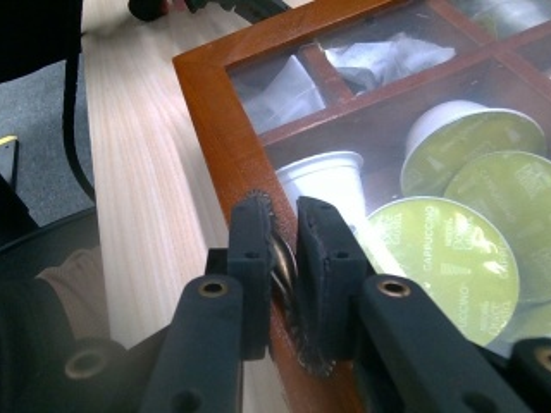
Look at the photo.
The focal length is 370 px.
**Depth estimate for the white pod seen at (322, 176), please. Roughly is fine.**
14 centimeters

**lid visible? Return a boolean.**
true

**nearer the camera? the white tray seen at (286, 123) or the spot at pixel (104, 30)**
I can't tell, because I don't see any white tray.

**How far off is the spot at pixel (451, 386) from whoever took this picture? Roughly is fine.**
5 centimeters

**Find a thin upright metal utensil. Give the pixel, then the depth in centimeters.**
I can't find the thin upright metal utensil in this picture.

